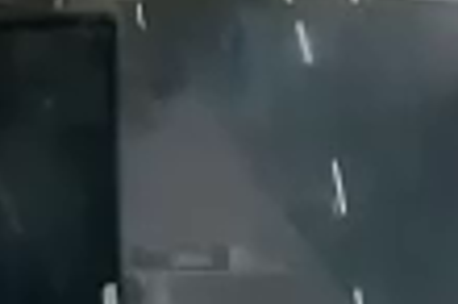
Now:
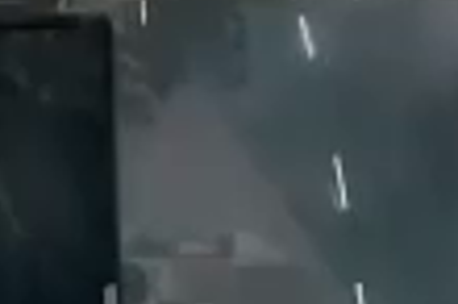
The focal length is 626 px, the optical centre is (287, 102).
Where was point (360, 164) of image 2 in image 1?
moved
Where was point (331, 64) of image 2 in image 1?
moved
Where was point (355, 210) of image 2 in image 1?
moved
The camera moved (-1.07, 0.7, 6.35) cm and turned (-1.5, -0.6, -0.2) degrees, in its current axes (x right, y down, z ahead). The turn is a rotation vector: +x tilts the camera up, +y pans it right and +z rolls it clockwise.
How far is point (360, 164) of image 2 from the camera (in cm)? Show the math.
In image 1: it moved, so can't triangulate
Depth ≈ 11.9 cm
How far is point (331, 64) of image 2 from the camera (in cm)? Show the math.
In image 1: it moved, so can't triangulate
Depth ≈ 12.3 cm
